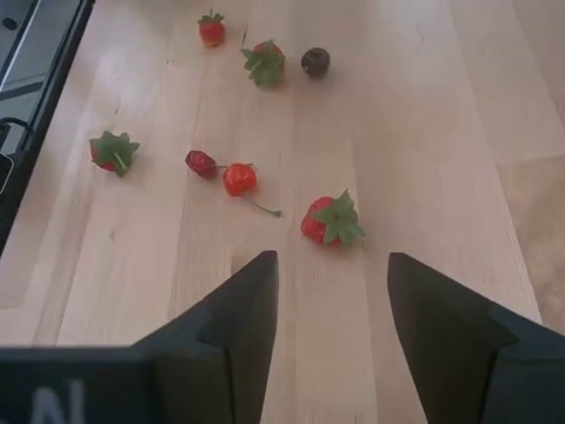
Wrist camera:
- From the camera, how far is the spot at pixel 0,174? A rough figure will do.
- 37 cm or so.
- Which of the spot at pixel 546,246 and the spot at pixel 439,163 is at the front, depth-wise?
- The spot at pixel 546,246, by the look of it.
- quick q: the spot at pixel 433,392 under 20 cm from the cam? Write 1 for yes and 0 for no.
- 1
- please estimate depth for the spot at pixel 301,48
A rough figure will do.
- Somewhere near 35 cm.
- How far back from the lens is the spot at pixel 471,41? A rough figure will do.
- Approximately 30 cm.
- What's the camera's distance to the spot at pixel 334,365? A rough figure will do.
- Around 22 cm.
